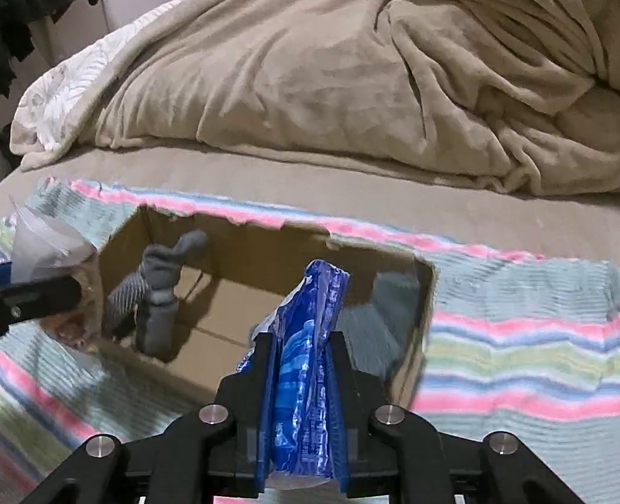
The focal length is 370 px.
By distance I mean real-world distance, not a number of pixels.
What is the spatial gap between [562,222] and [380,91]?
11.29 inches

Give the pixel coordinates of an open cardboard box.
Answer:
[244, 328]

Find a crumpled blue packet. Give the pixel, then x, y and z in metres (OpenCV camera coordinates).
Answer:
(305, 364), at (-0.001, 0.031, 0.100)

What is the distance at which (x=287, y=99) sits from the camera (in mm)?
463

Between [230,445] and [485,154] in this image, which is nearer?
[230,445]

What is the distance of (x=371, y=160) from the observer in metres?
0.482

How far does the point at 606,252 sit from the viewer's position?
357 mm

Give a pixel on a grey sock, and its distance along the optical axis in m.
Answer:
(159,291), 0.252 m

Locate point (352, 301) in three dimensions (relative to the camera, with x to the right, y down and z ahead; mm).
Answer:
(30, 35, 261)

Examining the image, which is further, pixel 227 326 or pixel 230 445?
pixel 227 326

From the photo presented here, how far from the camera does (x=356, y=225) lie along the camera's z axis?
354mm

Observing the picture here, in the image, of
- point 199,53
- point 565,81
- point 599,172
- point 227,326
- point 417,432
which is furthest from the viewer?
point 199,53

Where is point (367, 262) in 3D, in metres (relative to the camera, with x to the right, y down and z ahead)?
(0.038, 0.007, 0.248)

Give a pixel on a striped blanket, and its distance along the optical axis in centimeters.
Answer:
(546, 369), 22.9 centimeters

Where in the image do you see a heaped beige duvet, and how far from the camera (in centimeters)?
(394, 72), 42.0 centimeters

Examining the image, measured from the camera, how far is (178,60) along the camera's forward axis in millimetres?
527

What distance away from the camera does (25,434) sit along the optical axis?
217 mm

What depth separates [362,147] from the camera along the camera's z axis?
1.533 feet

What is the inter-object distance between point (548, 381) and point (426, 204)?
0.260m

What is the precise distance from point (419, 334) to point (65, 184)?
0.472 meters

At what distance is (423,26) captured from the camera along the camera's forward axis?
0.393 m

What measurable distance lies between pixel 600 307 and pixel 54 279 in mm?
421
